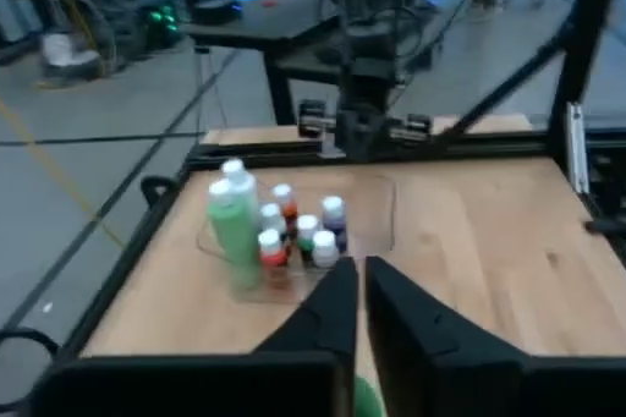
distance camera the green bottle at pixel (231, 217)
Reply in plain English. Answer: Looking through the camera, the green bottle at pixel (231, 217) is about 49.8 centimeters away.
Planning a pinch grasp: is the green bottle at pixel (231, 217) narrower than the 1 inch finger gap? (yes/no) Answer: No
